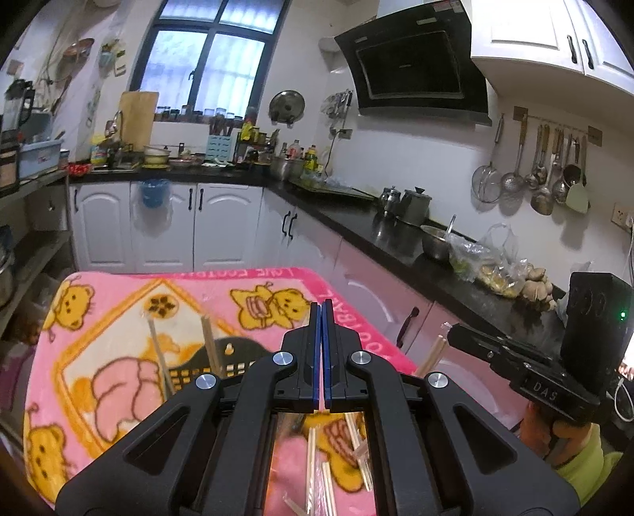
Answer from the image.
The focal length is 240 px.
1. What's the depth of the spot at pixel (405,253) in this frame? Answer in centimetres. Use a full sentence.
The camera's distance to the spot at pixel (405,253) comes out to 64.9 cm.
2. Distance from the spot at pixel (491,167) to the spot at pixel (317,429)? Answer in centimetres. Use a full sentence.
The direct distance between the spot at pixel (317,429) and the spot at pixel (491,167) works out to 106.6 cm.
3. i need the depth for the spot at pixel (129,320)
Answer in centimetres. Use a full sentence.
From where the picture was taken, the spot at pixel (129,320) is about 39.4 cm away.
4. How far away does the spot at pixel (155,288) sit from the point where this was shot? Answer in centimetres. Use a full sentence.
From where the picture was taken, the spot at pixel (155,288) is about 51.9 cm away.
5. From the camera, how far is the spot at pixel (255,366)? Answer in centimetres. Use a full sentence.
The spot at pixel (255,366) lies at roughly 7.1 cm from the camera.
6. How far does the spot at pixel (155,288) sit from the spot at pixel (506,183)? Answer in centimetres. Use a full sentence.
A straight line from the spot at pixel (506,183) to the spot at pixel (155,288) would be 123.3 cm long.
